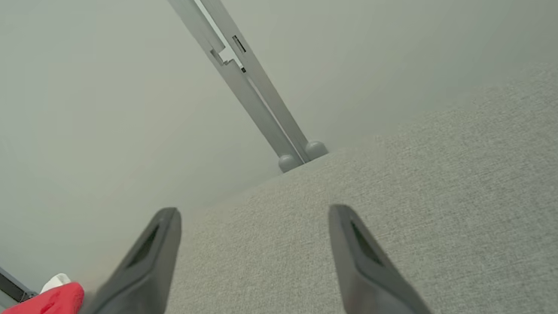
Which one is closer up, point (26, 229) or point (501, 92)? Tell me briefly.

Point (501, 92), by the look of it.

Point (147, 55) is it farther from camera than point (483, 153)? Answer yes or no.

yes

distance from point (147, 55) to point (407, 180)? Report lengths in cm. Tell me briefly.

They're about 59.2 centimeters apart.

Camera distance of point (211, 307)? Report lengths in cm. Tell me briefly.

31.9 centimeters, roughly.

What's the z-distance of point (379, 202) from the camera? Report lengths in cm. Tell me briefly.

It's roughly 31.8 centimeters from the lens.

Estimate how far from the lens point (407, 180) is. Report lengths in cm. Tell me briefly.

It's roughly 32.4 centimeters from the lens.

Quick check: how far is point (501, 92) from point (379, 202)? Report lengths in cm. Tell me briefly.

They're about 16.8 centimeters apart.

